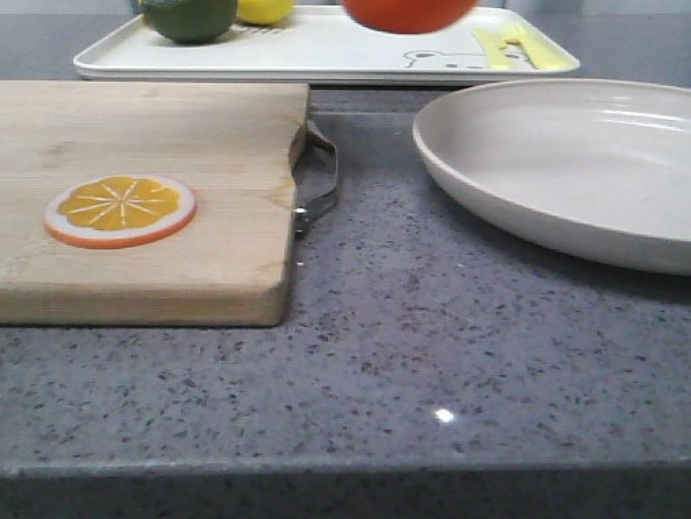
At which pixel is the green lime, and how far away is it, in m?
(181, 6), 0.565 m
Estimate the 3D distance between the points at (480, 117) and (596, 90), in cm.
7.5
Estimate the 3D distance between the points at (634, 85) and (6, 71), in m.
0.701
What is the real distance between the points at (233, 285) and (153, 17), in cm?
41.2
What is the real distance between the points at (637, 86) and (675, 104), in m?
0.023
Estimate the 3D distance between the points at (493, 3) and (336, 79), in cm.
35.4
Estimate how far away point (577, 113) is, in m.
0.394
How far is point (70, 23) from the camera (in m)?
0.760
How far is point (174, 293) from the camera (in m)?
0.219
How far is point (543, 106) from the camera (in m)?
0.396
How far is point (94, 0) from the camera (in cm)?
74.8
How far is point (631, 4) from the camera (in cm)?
78.9
